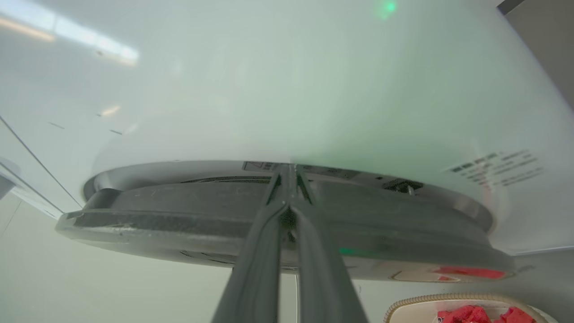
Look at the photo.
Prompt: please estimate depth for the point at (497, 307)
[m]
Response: Its depth is about 0.38 m.

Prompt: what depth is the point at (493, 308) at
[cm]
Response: About 39 cm from the camera.

